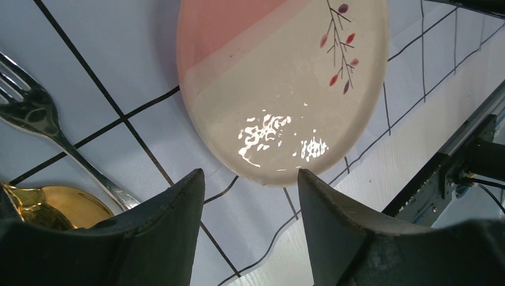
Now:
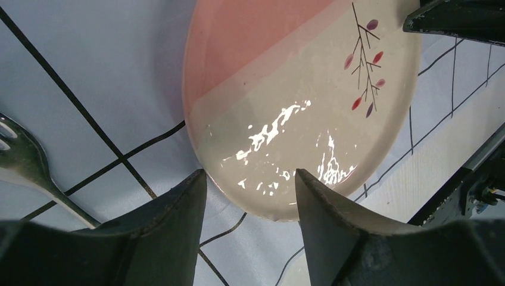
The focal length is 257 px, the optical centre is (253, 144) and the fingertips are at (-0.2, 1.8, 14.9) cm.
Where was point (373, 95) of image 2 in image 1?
[348, 73]
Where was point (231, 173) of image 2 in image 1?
[222, 138]
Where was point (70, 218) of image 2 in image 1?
[78, 171]
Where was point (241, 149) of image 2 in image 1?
[230, 117]
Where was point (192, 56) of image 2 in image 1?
[185, 27]
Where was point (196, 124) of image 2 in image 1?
[188, 91]
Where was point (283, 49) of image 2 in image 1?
[264, 27]
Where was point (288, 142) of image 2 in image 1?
[273, 113]
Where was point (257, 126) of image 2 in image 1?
[243, 97]
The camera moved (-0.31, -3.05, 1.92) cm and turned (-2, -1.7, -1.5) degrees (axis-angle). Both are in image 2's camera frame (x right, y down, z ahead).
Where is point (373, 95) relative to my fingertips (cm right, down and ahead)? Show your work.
Match in image 1: (348, 73)
Lens distortion: small
Corrected for the turn = (348, 73) rotated by (2, 1.7, 1.5) degrees = (360, 65)
Disparity in y = 65 - 95 = -30 px
Pixels from centre = 65 - 144 = -79 px
Depth = (focal length * move down - pixels from centre * move ahead) / disparity = (257 * (-3.05) - (-79) * 1.92) / (-30) = (-783.85 - (-151.68)) / (-30) = -632.17 / (-30) = 21.1 cm
Right of the camera = (x - centre x) * depth / focal length = (373 - 253) * 21.1 / 257 = 9.9 cm
Down from the camera = (y - centre y) * depth / focal length = (95 - 144) * 21.1 / 257 = -4.0 cm
From the fingertips = (right, down, depth) - fingertips = (9.9, -4.0, 21.1) - (-0.2, 1.8, 14.9) = (10.1, -5.8, 6.2) cm
Would the fingertips close on that exact spot? no
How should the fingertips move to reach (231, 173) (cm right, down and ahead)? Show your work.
Match in image 1: (222, 138)
Lens distortion: small
Corrected for the turn = (222, 138) rotated by (2, 1.7, 1.5) degrees = (230, 128)
Disparity in y = 128 - 173 = -45 px
Pixels from centre = 128 - 144 = -16 px
Depth = (focal length * move down - pixels from centre * move ahead) / disparity = (257 * (-3.05) - (-16) * 1.92) / (-45) = (-783.85 - (-30.72)) / (-45) = -753.13 / (-45) = 16.7 cm
Right of the camera = (x - centre x) * depth / focal length = (231 - 253) * 16.7 / 257 = -1.4 cm
Down from the camera = (y - centre y) * depth / focal length = (173 - 144) * 16.7 / 257 = 1.9 cm
From the fingertips = (right, down, depth) - fingertips = (-1.4, 1.9, 16.7) - (-0.2, 1.8, 14.9) = (-1.2, 0.1, 1.8) cm
Would the fingertips close on that exact spot? maybe
